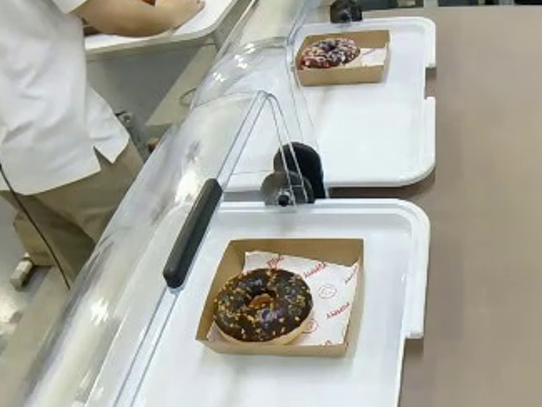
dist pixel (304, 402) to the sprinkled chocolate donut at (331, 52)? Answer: 574 mm
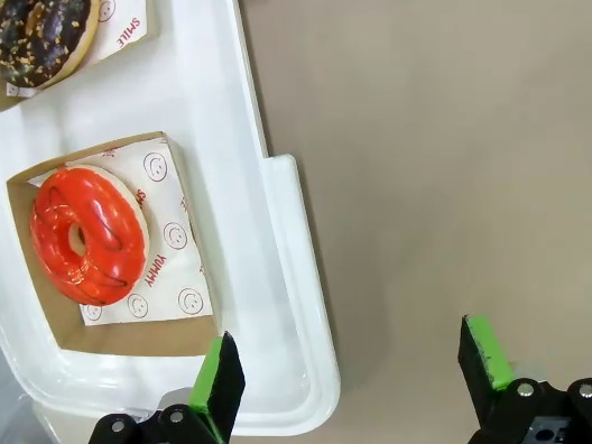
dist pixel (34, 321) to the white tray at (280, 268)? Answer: 237 mm
